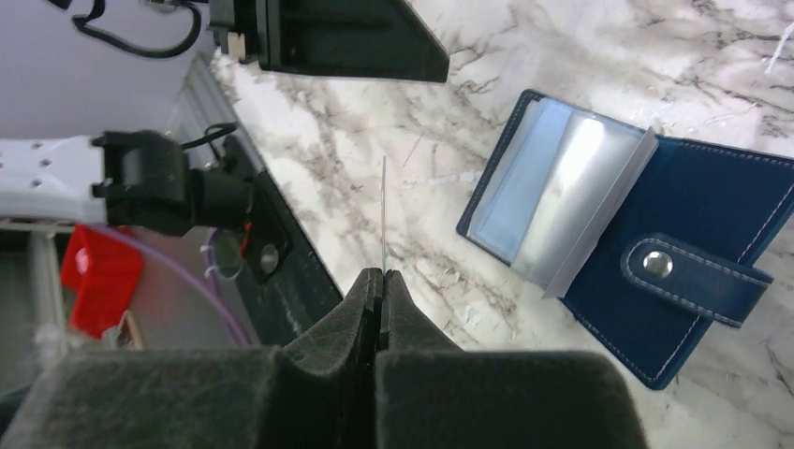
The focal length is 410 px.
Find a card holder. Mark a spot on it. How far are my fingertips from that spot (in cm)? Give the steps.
Where the fingertips would meet: pixel (385, 278), depth ≈ 14.9 cm
Card holder: pixel (669, 278), depth ≈ 14.9 cm
Ahead = object depth − fingertip depth = 14.9 − 14.9 = 0.0 cm
Right of the fingertips ≈ 10.5 cm
Down from the fingertips ≈ 0.0 cm
Distance = √(ahead² + right² + down²) = √(0.0² + 10.5² + 0.0²) = 10.5 cm
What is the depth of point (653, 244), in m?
0.153
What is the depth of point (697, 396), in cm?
19.4
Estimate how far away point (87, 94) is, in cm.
56.3
